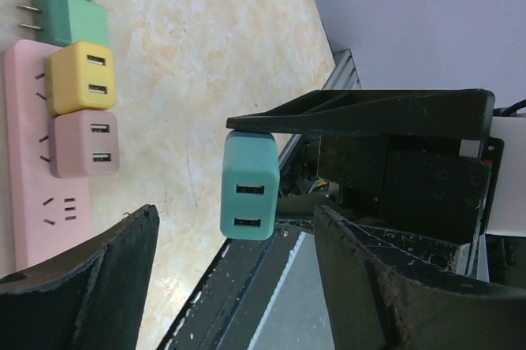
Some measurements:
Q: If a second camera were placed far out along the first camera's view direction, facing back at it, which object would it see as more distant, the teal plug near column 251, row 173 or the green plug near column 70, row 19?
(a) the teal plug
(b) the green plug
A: a
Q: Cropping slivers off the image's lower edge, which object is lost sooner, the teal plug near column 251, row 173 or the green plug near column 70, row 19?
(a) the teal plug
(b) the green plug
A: a
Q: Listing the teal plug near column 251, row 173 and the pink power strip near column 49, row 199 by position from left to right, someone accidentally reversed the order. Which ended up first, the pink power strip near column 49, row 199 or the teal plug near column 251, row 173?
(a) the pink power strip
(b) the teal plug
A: b
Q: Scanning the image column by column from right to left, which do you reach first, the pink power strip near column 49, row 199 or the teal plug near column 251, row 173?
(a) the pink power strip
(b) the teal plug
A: b
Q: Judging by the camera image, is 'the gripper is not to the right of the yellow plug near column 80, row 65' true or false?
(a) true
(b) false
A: b
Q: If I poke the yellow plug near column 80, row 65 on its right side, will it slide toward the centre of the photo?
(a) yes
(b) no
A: b
